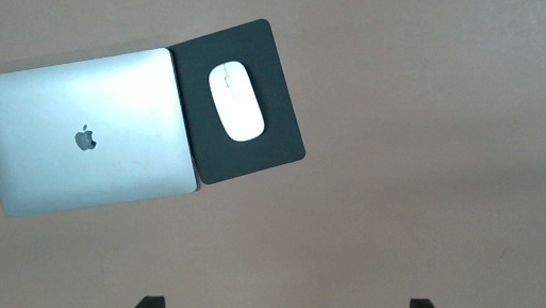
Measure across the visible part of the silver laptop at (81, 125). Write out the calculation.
Actual size ≈ 21.0 cm
Endpoints: (71, 62), (94, 205)
Size in pixels = √((94 − 71)² + (205 − 62)²) = 145 px
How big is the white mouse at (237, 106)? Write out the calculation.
Actual size ≈ 11.3 cm
Endpoints: (222, 64), (249, 140)
Size in pixels = √((249 − 222)² + (140 − 64)²) = 81 px
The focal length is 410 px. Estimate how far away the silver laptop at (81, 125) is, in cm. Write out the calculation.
Distance = focal length × actual size / size in pixels = 410 × 21.0 / 145 = 59.4 cm
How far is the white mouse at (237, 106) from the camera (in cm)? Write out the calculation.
Distance = focal length × actual size / size in pixels = 410 × 11.3 / 81 = 57.2 cm
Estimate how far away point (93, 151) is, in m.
0.60
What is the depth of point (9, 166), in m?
0.61
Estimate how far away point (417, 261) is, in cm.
64.2
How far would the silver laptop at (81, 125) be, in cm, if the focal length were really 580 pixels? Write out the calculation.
Distance = focal length × actual size / size in pixels = 580 × 21.0 / 145 = 84.0 cm
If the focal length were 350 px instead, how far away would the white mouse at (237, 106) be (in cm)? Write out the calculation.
Distance = focal length × actual size / size in pixels = 350 × 11.3 / 81 = 48.8 cm
